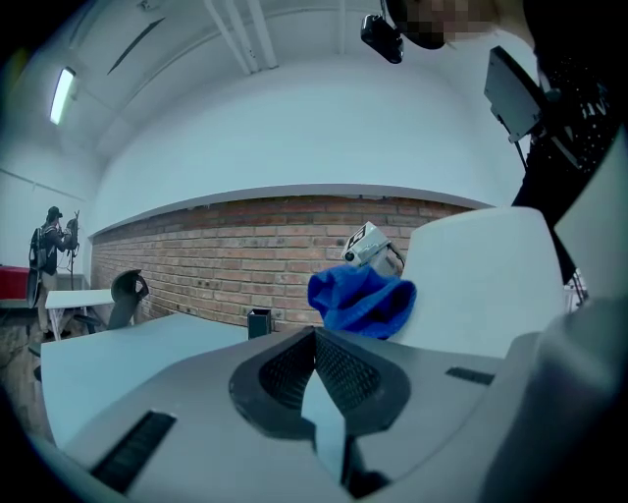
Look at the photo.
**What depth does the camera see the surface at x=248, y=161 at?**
Looks like 648 mm.

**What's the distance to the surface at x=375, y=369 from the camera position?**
The camera is 54 mm from the surface at x=375, y=369.

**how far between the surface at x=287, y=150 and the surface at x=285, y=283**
~651 mm

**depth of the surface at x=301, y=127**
Roughly 648 mm.

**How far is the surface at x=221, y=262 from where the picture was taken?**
It's roughly 751 mm from the lens.

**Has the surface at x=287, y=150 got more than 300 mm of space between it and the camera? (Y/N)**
Y.

